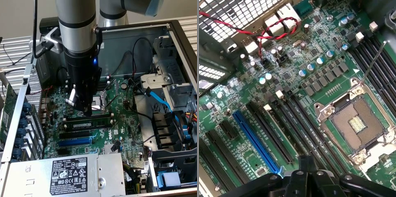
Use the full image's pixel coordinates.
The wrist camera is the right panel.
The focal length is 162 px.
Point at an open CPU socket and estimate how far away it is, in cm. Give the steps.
Location: (358, 123)
Edge pixels: (338, 98), (380, 157)
Span in the image = √((380 − 338)² + (157 − 98)²) = 72 px
Physical span ≈ 8.8 cm
Distance from the camera = focal length × physical span / span in the image = 162 × 8.8 / 72 = 19.8 cm
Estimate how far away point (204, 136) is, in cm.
20.5
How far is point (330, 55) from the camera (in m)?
0.20
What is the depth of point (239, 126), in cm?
19.4
